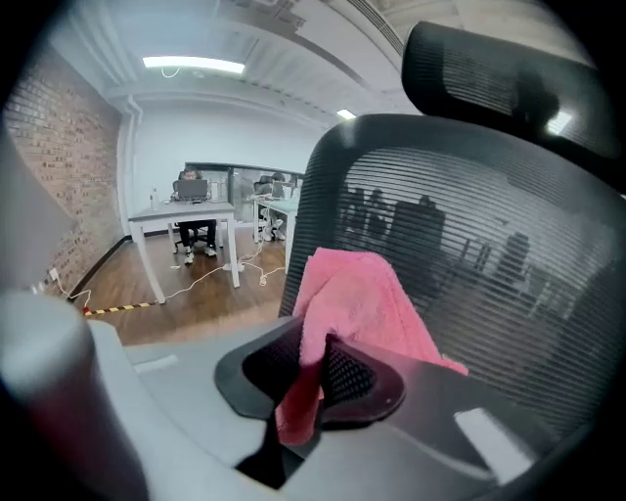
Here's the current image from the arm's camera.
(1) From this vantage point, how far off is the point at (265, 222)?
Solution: About 2.43 m.
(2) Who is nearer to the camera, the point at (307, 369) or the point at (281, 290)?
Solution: The point at (307, 369).
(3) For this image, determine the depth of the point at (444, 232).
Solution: About 0.09 m.
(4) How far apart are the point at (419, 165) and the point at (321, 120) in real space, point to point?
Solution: About 3.62 m.
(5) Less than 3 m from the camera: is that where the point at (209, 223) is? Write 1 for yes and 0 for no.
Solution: 1
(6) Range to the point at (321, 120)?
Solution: About 2.59 m.
